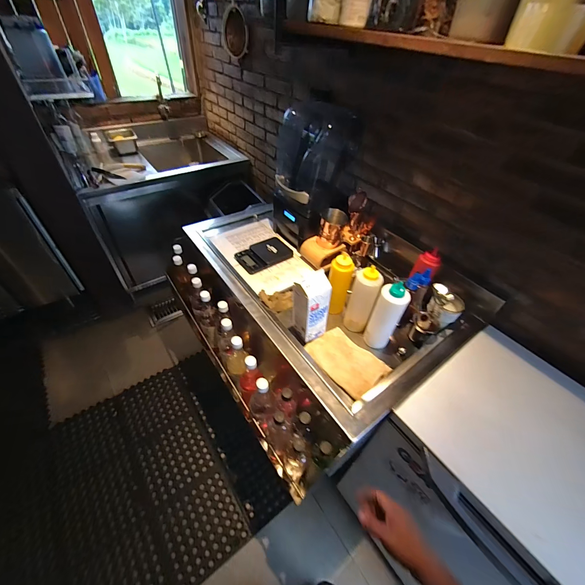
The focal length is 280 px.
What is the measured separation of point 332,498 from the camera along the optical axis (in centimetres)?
114.0

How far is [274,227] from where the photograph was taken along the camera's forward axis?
1.140 metres

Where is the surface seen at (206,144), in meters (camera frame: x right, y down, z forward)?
(-0.582, -1.000, 1.865)

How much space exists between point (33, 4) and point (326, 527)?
2569 millimetres

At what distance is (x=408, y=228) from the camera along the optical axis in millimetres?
997

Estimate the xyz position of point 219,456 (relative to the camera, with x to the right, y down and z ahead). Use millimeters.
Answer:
(-336, 749, 1265)

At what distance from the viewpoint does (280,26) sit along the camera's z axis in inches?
29.17

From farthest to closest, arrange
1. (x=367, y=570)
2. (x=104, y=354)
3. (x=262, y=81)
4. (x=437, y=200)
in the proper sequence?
1. (x=104, y=354)
2. (x=262, y=81)
3. (x=367, y=570)
4. (x=437, y=200)

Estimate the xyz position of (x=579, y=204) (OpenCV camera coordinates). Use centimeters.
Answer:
(64.3, -19.7, 61.9)

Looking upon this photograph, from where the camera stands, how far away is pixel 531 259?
2.438ft

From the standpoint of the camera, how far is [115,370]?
59.89 inches

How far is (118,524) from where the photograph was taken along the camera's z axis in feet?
3.499

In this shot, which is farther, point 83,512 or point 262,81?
point 262,81

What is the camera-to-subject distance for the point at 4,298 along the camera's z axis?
147.6cm

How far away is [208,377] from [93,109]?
5.213 feet

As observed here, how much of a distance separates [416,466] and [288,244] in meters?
0.788

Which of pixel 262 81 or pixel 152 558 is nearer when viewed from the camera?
pixel 152 558

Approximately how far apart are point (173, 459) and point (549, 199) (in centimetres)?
160.9

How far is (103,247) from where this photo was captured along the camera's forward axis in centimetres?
148.1

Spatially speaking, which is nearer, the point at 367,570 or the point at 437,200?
the point at 437,200

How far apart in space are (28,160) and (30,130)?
0.427 feet

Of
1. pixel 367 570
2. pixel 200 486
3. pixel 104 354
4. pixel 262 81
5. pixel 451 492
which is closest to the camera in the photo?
pixel 451 492

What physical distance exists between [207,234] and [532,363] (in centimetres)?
114.7
